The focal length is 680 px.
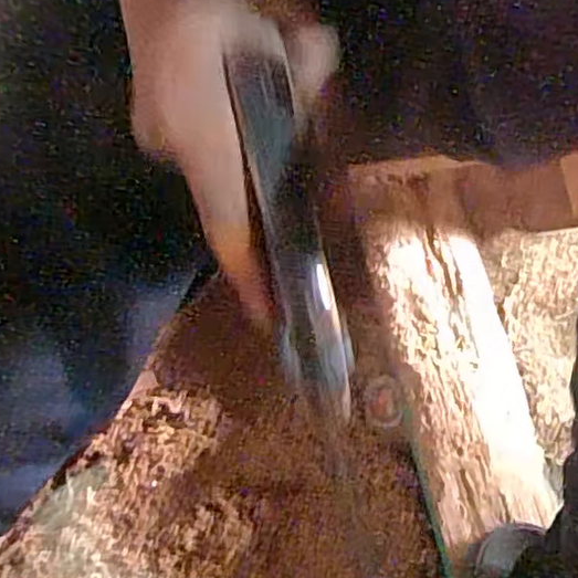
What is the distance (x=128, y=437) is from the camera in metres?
0.54

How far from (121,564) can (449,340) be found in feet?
0.95

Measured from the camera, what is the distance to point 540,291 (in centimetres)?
54.8

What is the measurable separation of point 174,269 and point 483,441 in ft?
0.81

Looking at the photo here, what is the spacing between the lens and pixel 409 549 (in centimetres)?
45.3

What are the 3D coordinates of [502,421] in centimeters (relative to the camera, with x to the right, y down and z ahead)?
(15.7, 9.7, 46.8)

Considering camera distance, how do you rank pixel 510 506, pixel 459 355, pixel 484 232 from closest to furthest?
pixel 510 506 → pixel 459 355 → pixel 484 232

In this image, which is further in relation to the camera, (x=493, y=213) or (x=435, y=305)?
(x=493, y=213)

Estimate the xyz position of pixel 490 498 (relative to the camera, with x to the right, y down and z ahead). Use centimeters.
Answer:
(13.9, 14.4, 43.8)

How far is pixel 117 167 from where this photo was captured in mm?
449

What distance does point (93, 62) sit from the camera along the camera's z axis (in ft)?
1.42

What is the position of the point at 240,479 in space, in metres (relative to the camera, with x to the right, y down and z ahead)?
(-0.034, 0.147, 0.515)

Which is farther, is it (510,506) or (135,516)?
(135,516)

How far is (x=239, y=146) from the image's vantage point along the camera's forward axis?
0.23 metres

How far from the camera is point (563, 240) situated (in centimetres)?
56.4

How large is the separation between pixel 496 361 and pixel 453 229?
0.387ft

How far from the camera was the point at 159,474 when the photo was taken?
0.52m

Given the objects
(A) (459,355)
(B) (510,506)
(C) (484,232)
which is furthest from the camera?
(C) (484,232)

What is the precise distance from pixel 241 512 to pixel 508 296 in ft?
0.91

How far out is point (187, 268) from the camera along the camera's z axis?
0.48m

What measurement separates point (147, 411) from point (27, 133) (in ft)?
0.75

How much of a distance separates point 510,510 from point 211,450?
0.23m
